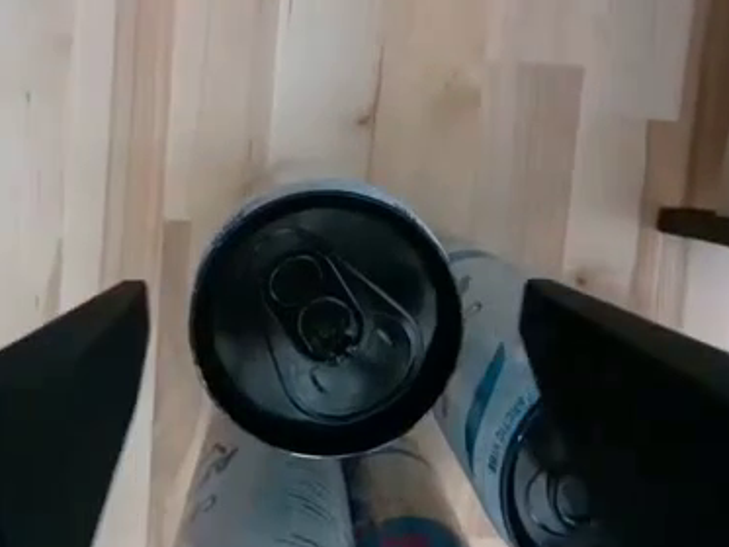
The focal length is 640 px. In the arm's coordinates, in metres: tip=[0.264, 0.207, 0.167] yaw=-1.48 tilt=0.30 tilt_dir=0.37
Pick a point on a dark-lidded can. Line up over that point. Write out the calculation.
Dark-lidded can: pixel (325, 315)
Going straight down, the gripper lands at: (350, 292)
Error right in the image ≈ -0.004 m
Error up in the image ≈ -0.005 m
Image right, in the arm's axes = (cos(yaw), sin(yaw)) = (cos(-1.48), sin(-1.48)) = (0.091, -0.996)
Image up, in the arm's axes = (-sin(yaw), cos(yaw)) = (0.996, 0.091)
Move = error right * image right + error up * image up = -0.004 * (0.091, -0.996) + (-0.005) * (0.996, 0.091) = (-0.005, 0.004) m
Goal = tip + move = (0.264, 0.207) + (-0.005, 0.004) = (0.259, 0.211) m
Distance to move = sqrt((-0.005)^2 + 0.004^2) = 0.006 m
Lined up already (within 0.02 m)? 0.006 < 0.02, so yes
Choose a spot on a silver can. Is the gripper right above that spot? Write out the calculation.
Silver can: pixel (264, 504)
Going straight down, the gripper lands at: (350, 292)
Error right in the image ≈ -0.022 m
Error up in the image ≈ -0.070 m
Image right, in the arm's axes = (cos(yaw), sin(yaw)) = (cos(-1.48), sin(-1.48)) = (0.091, -0.996)
Image up, in the arm's axes = (-sin(yaw), cos(yaw)) = (0.996, 0.091)
Move = error right * image right + error up * image up = -0.022 * (0.091, -0.996) + (-0.070) * (0.996, 0.091) = (-0.072, 0.016) m
Goal = tip + move = (0.264, 0.207) + (-0.072, 0.016) = (0.192, 0.223) m
Distance to move = sqrt((-0.072)^2 + 0.016^2) = 0.074 m
Lined up (within 0.02 m)? 0.074 >= 0.02, so no
